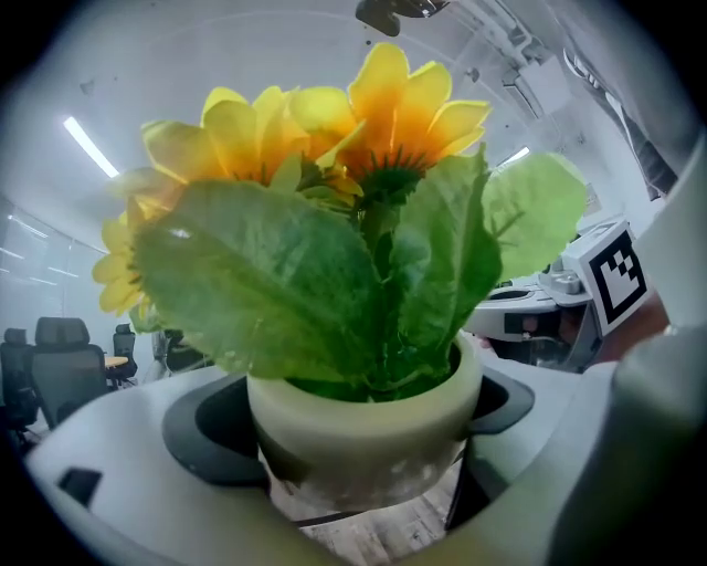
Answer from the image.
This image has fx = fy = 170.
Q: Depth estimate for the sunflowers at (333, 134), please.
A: about 5.5 cm
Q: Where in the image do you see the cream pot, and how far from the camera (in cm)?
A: (365, 419), 5.0 cm
